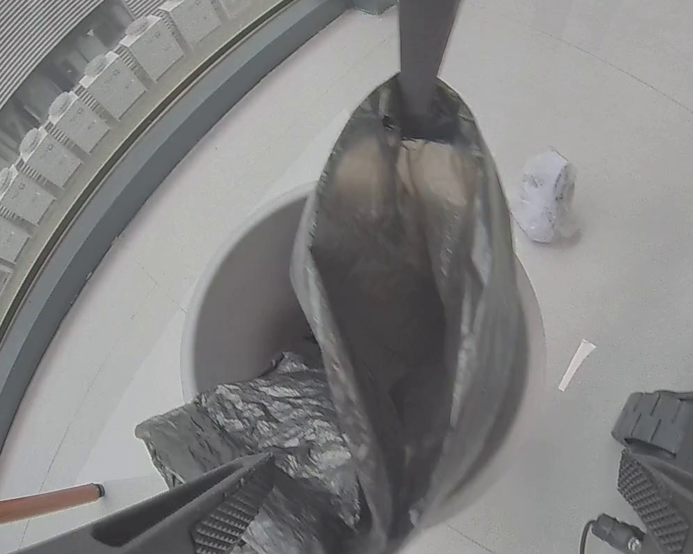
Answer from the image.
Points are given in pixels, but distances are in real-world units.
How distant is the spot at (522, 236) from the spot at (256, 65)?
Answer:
They're about 54.2 centimeters apart.
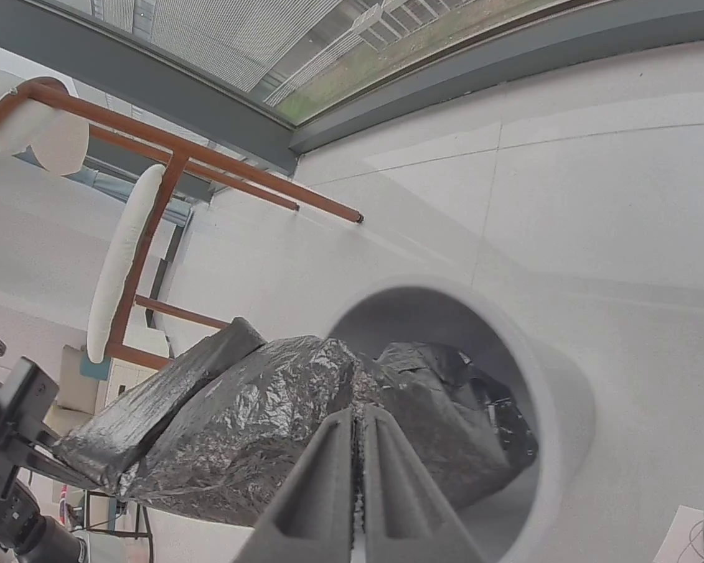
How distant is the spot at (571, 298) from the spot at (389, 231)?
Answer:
They're about 35.2 centimeters apart.
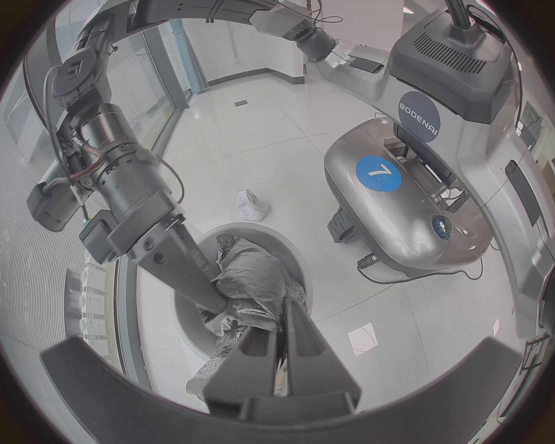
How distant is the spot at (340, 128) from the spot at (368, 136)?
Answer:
They're about 58.0 centimeters apart.
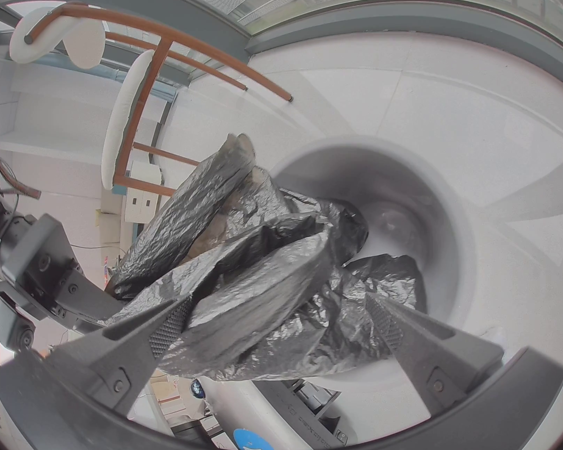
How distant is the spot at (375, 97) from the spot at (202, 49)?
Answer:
They're about 40.5 centimeters apart.
